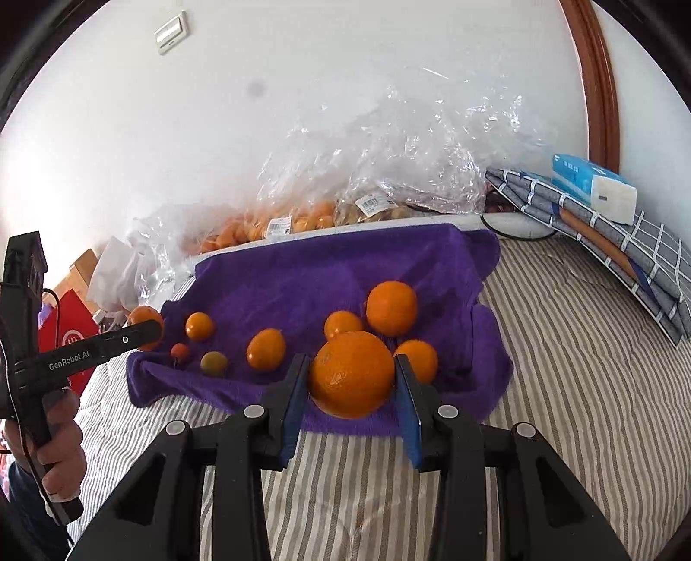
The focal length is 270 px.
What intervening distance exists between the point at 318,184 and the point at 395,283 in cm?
28.8

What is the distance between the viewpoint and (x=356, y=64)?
314 mm

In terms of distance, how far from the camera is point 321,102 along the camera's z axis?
1.190 ft

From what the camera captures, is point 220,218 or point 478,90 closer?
point 478,90

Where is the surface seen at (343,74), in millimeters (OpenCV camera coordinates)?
(-11, -360, 328)

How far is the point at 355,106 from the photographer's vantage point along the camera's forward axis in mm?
358

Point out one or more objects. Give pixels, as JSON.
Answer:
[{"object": "red box", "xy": [65, 341]}, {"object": "folded checked cloth", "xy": [605, 242]}, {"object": "tissue pack", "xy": [594, 188]}]

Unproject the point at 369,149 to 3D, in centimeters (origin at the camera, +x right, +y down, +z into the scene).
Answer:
(2.9, -22.1, 36.5)

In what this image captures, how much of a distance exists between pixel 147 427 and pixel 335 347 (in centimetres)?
24.9

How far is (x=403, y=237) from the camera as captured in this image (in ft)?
0.940

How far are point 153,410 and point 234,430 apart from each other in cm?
24.1

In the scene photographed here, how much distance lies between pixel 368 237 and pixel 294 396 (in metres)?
0.237

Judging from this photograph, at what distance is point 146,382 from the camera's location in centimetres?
21.0

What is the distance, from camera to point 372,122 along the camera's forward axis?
0.355 m

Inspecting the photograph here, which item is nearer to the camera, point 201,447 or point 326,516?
point 201,447

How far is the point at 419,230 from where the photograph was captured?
27.9 centimetres

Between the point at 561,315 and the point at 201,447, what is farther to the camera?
the point at 561,315

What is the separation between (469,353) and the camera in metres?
0.165
